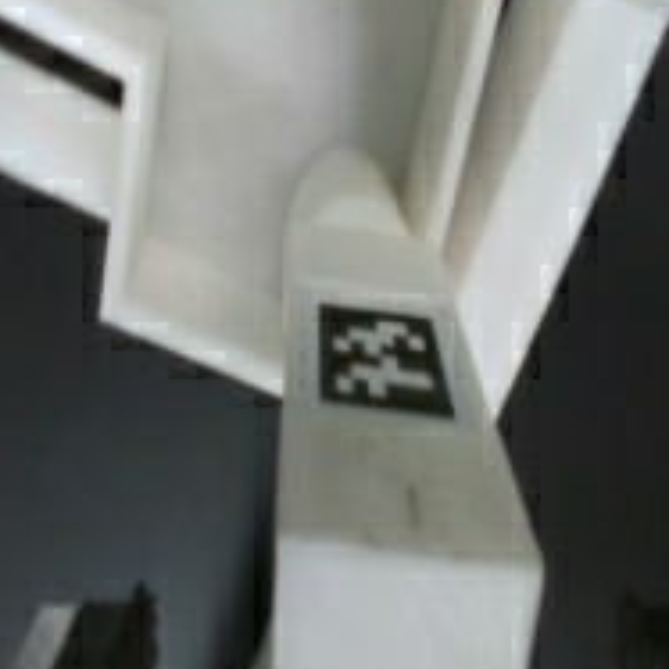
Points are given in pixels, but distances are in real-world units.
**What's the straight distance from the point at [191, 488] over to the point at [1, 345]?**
5.5 cm.

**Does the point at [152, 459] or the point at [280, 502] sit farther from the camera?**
The point at [152, 459].

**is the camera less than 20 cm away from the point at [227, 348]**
Yes.

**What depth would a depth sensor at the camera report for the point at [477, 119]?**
13.4 cm.

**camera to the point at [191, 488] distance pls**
17.1 cm.

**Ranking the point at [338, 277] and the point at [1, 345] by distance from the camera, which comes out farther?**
The point at [1, 345].

